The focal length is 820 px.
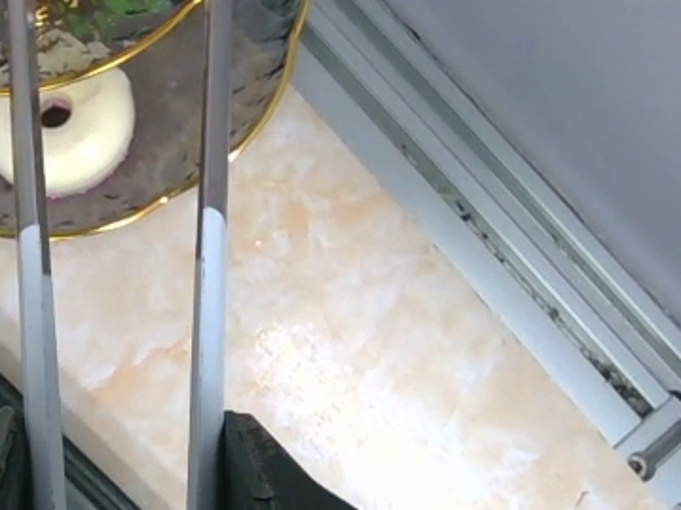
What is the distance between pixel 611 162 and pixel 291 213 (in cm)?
14.7

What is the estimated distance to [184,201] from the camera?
37.5 centimetres

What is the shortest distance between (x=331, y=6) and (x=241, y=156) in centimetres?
10.0

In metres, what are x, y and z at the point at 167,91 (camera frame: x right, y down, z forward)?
(-0.077, -0.072, 0.359)

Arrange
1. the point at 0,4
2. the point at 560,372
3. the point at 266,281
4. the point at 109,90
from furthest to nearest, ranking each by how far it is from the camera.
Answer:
the point at 560,372
the point at 266,281
the point at 109,90
the point at 0,4

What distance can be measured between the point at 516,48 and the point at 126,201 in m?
0.19

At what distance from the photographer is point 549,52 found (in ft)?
1.27

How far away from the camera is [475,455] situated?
1.247 ft

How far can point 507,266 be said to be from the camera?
42.0cm

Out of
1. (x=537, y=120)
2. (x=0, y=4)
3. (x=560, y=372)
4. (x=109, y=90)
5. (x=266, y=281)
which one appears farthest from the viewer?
(x=537, y=120)

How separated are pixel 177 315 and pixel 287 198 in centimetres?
7.4

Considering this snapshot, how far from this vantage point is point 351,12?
434mm

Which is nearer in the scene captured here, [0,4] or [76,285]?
[0,4]

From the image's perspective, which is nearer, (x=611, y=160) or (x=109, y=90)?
(x=109, y=90)

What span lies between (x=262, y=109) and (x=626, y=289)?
0.21m

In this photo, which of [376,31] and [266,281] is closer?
[266,281]

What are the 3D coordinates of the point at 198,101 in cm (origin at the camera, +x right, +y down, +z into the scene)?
(-6.3, -6.7, 35.9)

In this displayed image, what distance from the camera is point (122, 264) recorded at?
1.198 ft

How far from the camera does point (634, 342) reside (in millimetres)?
432

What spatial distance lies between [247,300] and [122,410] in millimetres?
75

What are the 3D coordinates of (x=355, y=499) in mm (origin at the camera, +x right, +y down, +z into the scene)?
(5, 108, 366)

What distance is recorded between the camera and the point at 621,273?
44.8 centimetres

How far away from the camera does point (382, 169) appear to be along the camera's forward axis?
0.40 metres
